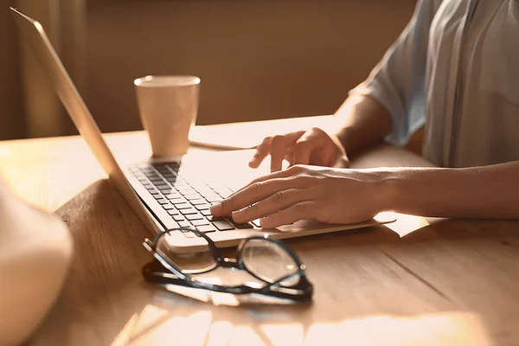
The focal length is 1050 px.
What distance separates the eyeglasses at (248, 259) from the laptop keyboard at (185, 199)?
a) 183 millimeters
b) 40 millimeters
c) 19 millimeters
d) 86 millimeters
a
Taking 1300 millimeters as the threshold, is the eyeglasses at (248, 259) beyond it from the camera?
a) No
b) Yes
a
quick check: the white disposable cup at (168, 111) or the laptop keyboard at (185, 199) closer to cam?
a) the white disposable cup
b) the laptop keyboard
b
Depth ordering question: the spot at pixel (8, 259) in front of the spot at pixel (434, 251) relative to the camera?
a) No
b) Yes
b
